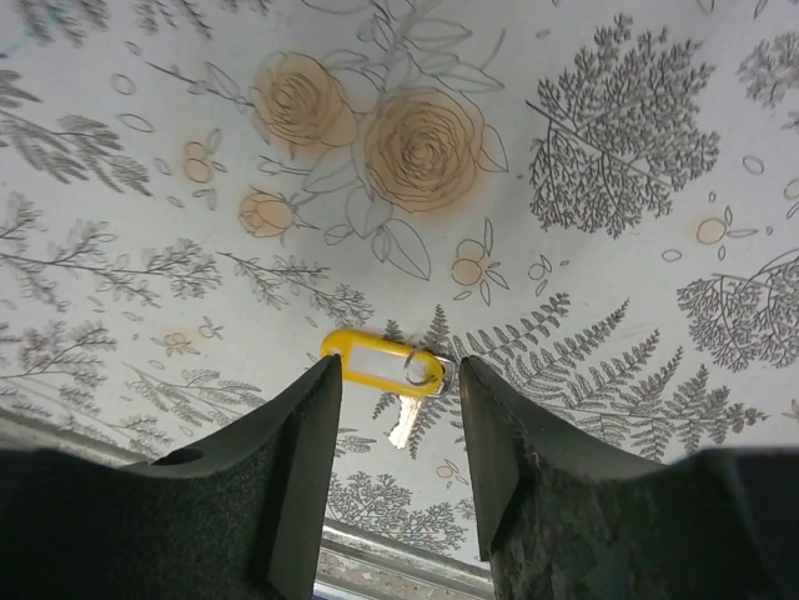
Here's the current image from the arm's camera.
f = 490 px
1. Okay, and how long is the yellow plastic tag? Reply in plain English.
The length of the yellow plastic tag is about 5.0 centimeters.
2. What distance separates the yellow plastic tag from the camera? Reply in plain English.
The camera sees the yellow plastic tag at a depth of 19.3 centimeters.
